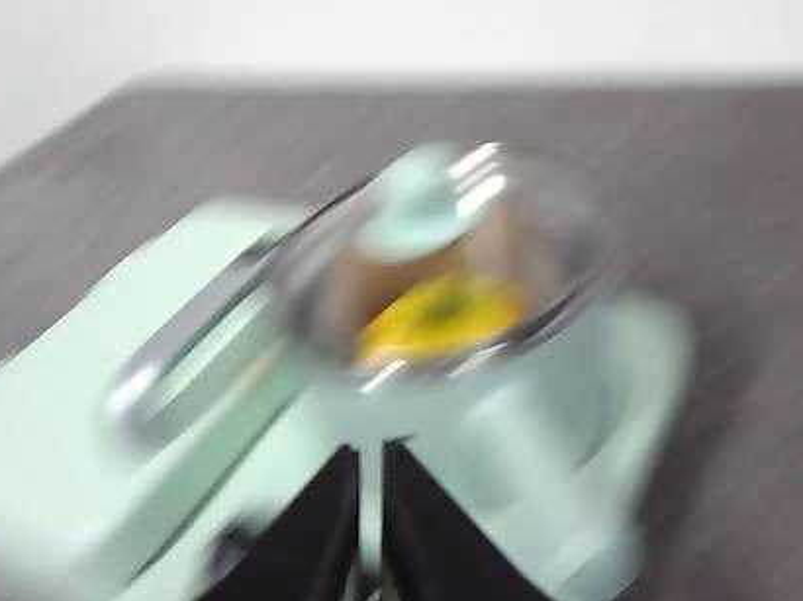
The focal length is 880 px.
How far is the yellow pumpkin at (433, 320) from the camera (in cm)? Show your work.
True size ≈ 8.5 cm
Endpoints: (357, 349), (519, 288)
Size in pixels = √((519 - 357)² + (349 - 288)²) = 173 px
Depth = focal length × true size / size in pixels = 880 × 8.5 / 173 = 43.2 cm
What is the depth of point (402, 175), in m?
0.39
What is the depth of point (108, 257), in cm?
78.3
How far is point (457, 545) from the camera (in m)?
0.09
